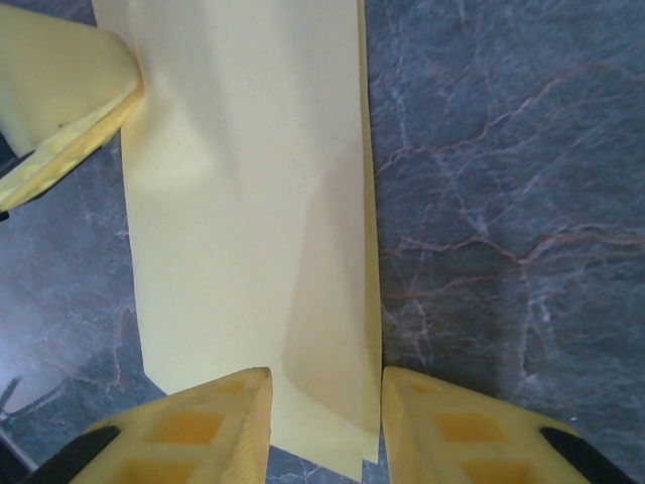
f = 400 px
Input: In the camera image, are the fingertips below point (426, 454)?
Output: nope
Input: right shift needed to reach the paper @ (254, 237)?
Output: nope
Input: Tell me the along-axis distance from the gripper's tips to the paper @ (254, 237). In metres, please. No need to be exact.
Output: 0.03 metres
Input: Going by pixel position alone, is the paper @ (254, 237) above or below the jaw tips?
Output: above
